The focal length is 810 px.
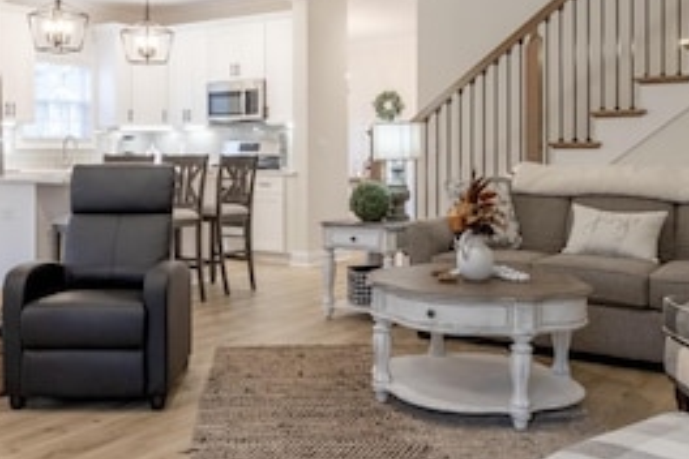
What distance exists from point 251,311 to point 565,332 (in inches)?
96.3

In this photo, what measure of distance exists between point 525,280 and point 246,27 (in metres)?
5.54

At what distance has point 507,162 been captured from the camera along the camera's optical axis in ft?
18.9

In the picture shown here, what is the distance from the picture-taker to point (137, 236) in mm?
3719

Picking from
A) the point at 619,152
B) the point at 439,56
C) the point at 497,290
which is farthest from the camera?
the point at 439,56

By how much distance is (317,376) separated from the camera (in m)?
3.76

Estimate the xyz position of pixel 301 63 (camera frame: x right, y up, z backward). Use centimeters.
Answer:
(-40, 147, -712)

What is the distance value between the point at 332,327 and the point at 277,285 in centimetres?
156

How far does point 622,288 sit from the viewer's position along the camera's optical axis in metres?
4.07

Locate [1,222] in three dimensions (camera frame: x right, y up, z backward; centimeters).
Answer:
(-245, 5, -557)

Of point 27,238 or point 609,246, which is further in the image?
point 27,238

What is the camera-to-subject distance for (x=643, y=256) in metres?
4.40

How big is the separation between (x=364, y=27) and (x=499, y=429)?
7.41 meters

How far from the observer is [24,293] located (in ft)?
10.6

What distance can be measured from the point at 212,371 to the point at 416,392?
3.40 feet

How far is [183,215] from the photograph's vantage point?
221 inches

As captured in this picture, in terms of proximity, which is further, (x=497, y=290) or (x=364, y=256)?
(x=364, y=256)

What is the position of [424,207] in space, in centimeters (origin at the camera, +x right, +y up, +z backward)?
(57, 17, -607)

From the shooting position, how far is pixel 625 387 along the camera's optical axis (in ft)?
12.5

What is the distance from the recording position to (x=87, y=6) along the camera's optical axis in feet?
27.5

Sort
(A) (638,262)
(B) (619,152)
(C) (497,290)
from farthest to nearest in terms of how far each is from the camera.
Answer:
(B) (619,152) > (A) (638,262) > (C) (497,290)

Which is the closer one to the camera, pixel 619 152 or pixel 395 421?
pixel 395 421

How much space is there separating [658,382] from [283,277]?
11.4 ft
